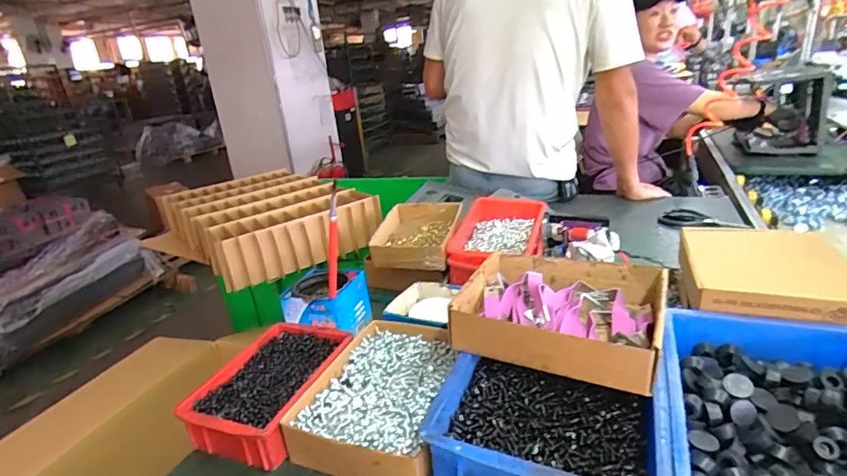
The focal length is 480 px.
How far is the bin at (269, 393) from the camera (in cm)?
58.9
